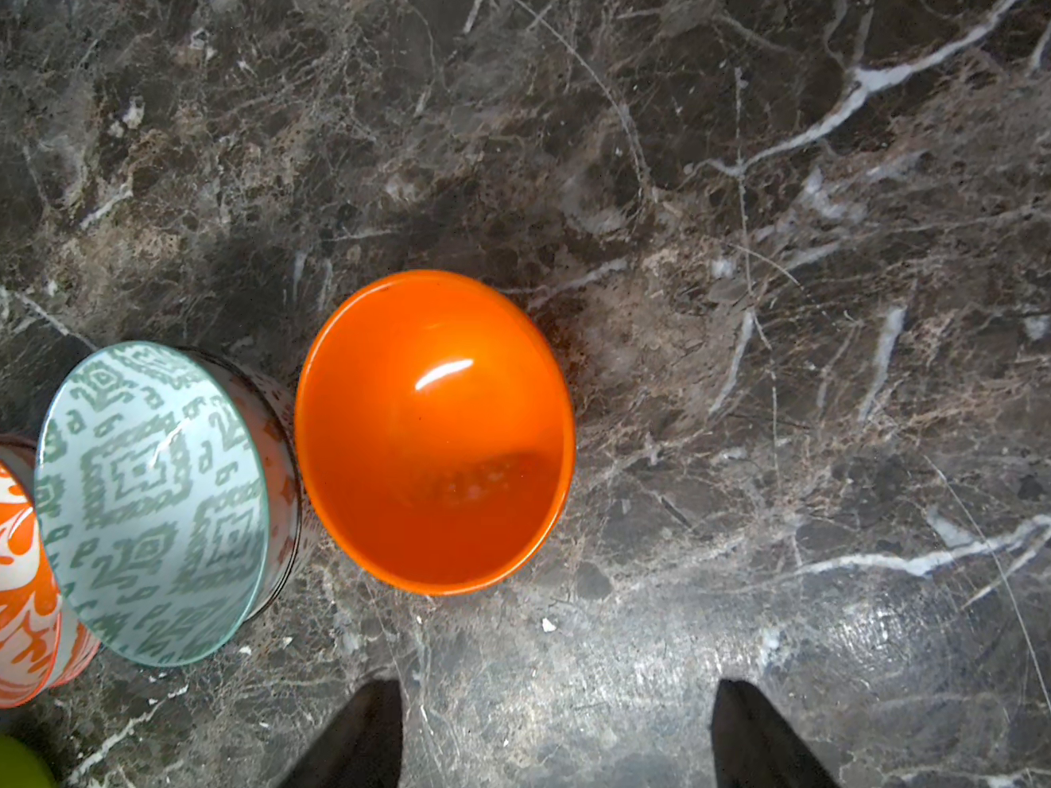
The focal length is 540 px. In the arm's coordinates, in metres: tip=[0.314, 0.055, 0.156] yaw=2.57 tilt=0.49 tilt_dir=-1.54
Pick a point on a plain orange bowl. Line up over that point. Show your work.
Plain orange bowl: at (432, 391)
Going straight down, the gripper lands at: (650, 497)
Offset right in the image ≈ -0.093 m
Offset up in the image ≈ 0.043 m
Image right, in the arm's axes = (cos(yaw), sin(yaw)) = (cos(2.57), sin(2.57)) = (-0.841, 0.541)
Image up, in the arm's axes = (-sin(yaw), cos(yaw)) = (-0.541, -0.841)
Move = offset right · image right + offset up · image up = -0.093 · (-0.841, 0.541) + 0.043 · (-0.541, -0.841) = (0.055, -0.086) m
New position = tip + move = (0.314, 0.055) + (0.055, -0.086) = (0.369, -0.031) m
Length of the move = √(0.055² + (-0.086)²) = 0.102 m
Already lined up (within 0.02 m)? 0.102 ≥ 0.02, so no
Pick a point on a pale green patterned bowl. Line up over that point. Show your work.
Pale green patterned bowl: at (152, 477)
Going straight down, the gripper lands at: (650, 497)
Offset right in the image ≈ -0.227 m
Offset up in the image ≈ 0.003 m
Image right, in the arm's axes = (cos(yaw), sin(yaw)) = (cos(2.57), sin(2.57)) = (-0.841, 0.541)
Image up, in the arm's axes = (-sin(yaw), cos(yaw)) = (-0.541, -0.841)
Move = offset right · image right + offset up · image up = -0.227 · (-0.841, 0.541) + 0.003 · (-0.541, -0.841) = (0.189, -0.125) m
New position = tip + move = (0.314, 0.055) + (0.189, -0.125) = (0.503, -0.070) m
Length of the move = √(0.189² + (-0.125)²) = 0.227 m
Already lined up (within 0.02 m)? 0.227 ≥ 0.02, so no
